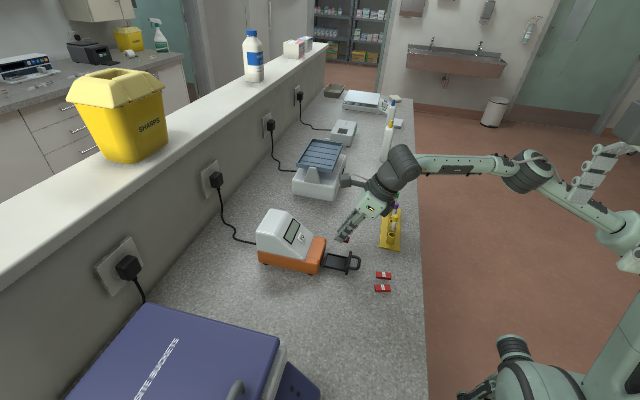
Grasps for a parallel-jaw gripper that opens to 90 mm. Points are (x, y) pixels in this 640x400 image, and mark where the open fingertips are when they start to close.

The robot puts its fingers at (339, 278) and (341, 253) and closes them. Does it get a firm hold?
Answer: Yes

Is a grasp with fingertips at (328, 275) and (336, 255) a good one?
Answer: Yes

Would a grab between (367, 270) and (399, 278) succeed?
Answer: Yes

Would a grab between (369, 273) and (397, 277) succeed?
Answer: Yes

